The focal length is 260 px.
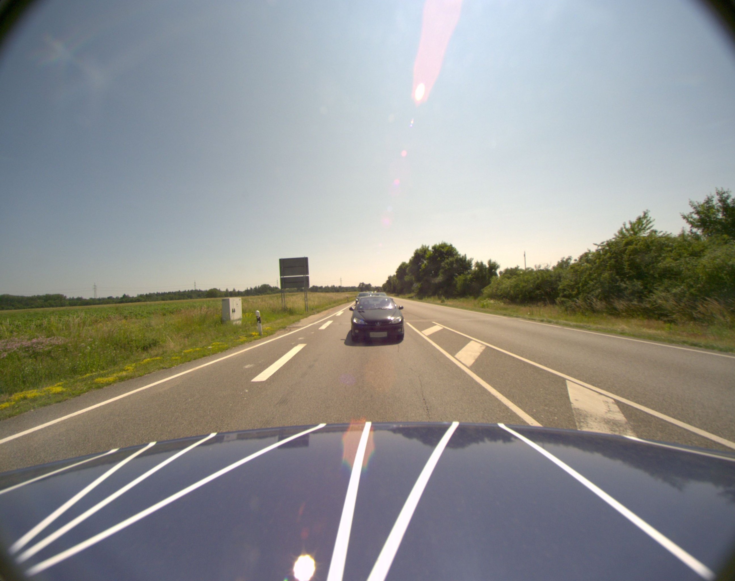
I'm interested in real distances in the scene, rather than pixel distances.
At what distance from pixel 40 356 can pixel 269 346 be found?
576 cm

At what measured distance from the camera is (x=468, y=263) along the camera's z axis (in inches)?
1494

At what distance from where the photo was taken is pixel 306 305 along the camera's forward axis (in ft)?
79.2

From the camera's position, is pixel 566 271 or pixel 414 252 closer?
pixel 566 271

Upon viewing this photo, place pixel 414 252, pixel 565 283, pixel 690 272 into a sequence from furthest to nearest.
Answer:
pixel 414 252, pixel 565 283, pixel 690 272

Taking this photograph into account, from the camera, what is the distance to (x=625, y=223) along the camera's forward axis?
67.0 feet

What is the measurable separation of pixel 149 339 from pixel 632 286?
20786mm

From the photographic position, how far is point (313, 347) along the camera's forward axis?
797cm

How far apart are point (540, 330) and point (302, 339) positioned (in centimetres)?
902

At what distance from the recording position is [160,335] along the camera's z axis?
1002 cm

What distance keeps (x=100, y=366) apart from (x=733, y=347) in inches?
647

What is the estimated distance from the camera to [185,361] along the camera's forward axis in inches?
264

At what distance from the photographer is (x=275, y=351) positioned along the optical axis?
300 inches

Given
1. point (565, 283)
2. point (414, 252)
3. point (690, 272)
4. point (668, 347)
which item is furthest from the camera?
point (414, 252)

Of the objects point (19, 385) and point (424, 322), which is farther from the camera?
point (424, 322)

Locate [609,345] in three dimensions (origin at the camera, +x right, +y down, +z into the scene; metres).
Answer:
(6.51, 1.42, 6.99)

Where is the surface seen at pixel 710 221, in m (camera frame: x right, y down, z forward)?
(17.83, -3.74, 13.47)

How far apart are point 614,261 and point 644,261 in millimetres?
1161

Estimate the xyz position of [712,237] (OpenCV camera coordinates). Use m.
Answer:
(16.77, -2.73, 12.60)

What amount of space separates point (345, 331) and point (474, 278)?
25.6 meters

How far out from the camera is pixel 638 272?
12.8 meters

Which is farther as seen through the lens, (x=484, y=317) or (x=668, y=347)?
(x=484, y=317)

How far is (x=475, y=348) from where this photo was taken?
7072 millimetres
